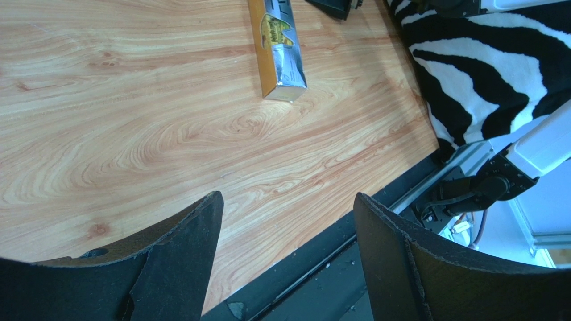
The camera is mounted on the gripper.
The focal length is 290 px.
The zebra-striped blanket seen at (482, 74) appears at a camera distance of 51 centimetres.
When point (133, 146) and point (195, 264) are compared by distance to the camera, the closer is point (195, 264).
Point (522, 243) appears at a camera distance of 68 centimetres.
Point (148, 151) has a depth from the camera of 29 centimetres.
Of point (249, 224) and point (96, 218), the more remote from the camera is point (249, 224).
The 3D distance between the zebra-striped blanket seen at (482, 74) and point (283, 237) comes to 46 centimetres.
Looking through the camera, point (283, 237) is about 35 centimetres away.
